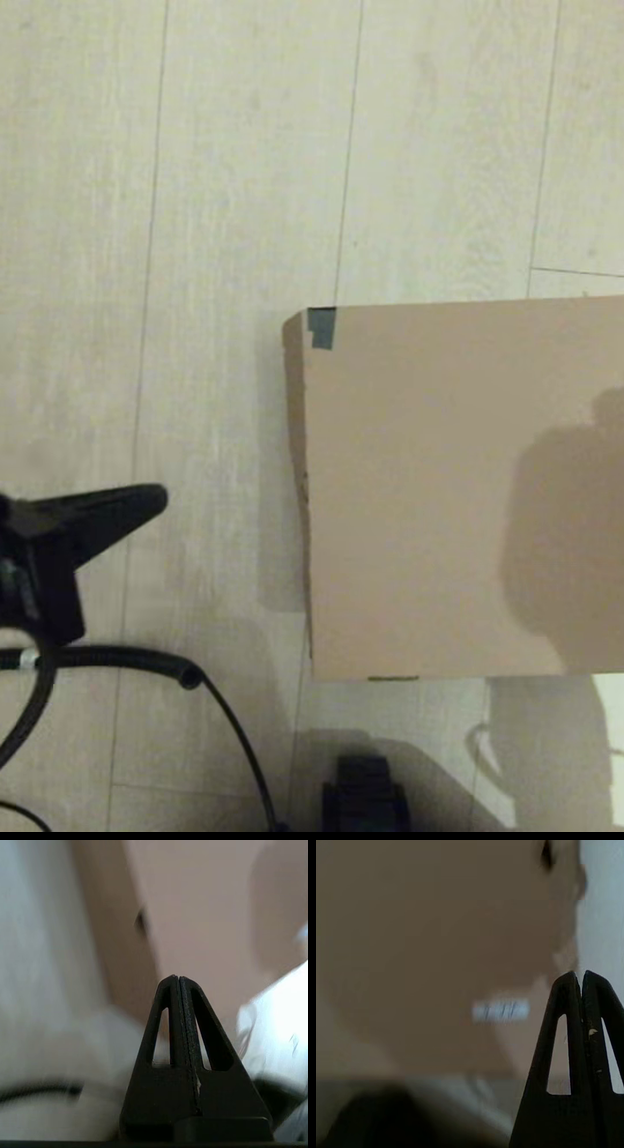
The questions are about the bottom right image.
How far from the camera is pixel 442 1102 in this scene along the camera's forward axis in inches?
21.75

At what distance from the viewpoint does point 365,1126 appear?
494 millimetres

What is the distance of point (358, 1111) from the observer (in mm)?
517

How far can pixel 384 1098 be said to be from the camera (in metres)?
0.55

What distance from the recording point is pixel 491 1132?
55.3 centimetres
